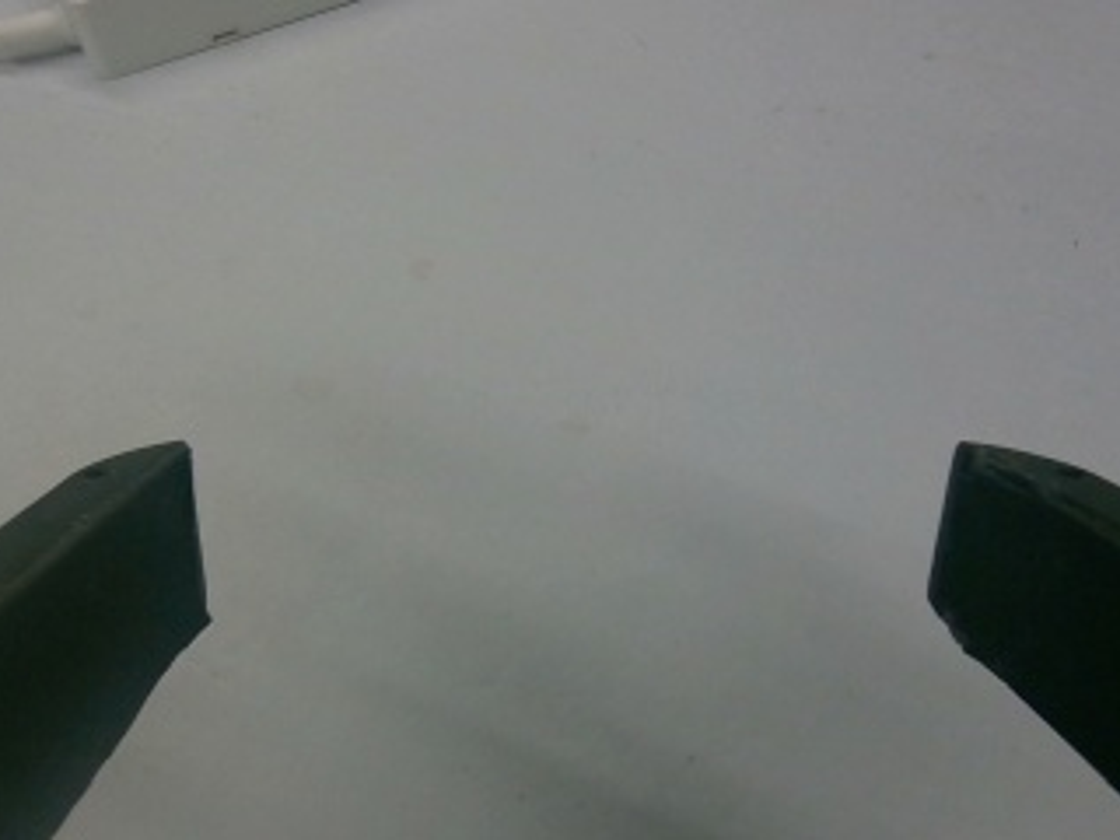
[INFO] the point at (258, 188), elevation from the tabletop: 0 millimetres
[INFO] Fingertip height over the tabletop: 43 millimetres
